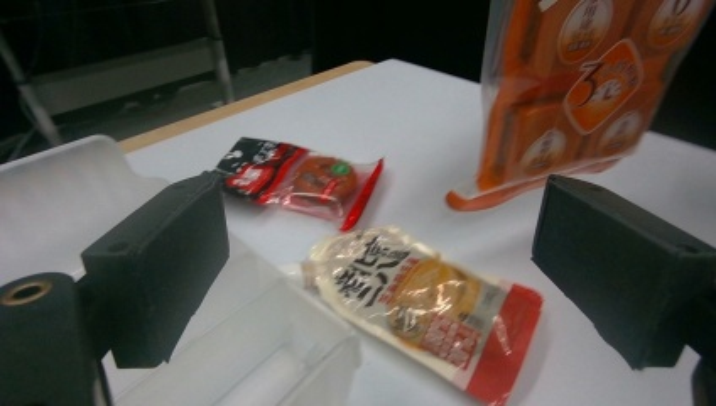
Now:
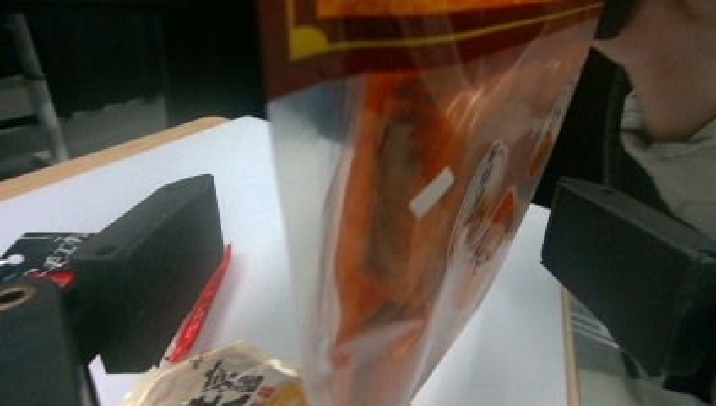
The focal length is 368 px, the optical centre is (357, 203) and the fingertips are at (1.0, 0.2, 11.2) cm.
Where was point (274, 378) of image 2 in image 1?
[418, 254]
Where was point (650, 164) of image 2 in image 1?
out of view
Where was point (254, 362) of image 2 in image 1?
[402, 243]
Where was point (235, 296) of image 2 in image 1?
[386, 198]
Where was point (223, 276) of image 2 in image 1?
[377, 181]
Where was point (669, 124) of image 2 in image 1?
out of view
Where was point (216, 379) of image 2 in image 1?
[373, 249]
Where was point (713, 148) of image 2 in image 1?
out of view
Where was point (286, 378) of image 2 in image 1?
[427, 255]
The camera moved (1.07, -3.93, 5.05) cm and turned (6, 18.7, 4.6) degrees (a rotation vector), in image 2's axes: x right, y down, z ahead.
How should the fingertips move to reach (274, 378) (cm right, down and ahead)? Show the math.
In image 1: (418, 254)
Lens distortion: small
Corrected for the turn = (418, 254) rotated by (-6, -18.7, -4.6) degrees = (302, 294)
Shift in y = 294 - 378 = -84 px
Pixels from centre = 294 - 203 = 91 px
Depth = (focal length * move down - pixels from centre * move ahead) / shift = (368 * (-3.93) - 91 * 5.05) / (-84) = (-1446.24 - 459.55) / (-84) = -1905.79 / (-84) = 22.7 cm
Right of the camera = (x - centre x) * depth / focal length = (274 - 357) * 22.7 / 368 = -5.1 cm
Down from the camera = (y - centre y) * depth / focal length = (378 - 203) * 22.7 / 368 = 10.8 cm
From the fingertips = (right, down, depth) - fingertips = (-5.1, 10.8, 22.7) - (1.0, 0.2, 11.2) = (-6.1, 10.6, 11.5) cm
If I closed now, would that point be between the fingertips? no
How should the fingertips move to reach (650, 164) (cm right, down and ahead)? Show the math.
In image 1: out of view, so can't triangulate
Depth by eye: about 27.0 cm
Right of the camera: about 21.8 cm
Down from the camera: about -2.8 cm
From the fingertips = (right, down, depth) - fingertips = (21.8, -2.8, 27.0) - (1.0, 0.2, 11.2) = (20.8, -3.0, 15.8) cm
If I closed now, would that point be between the fingertips? no
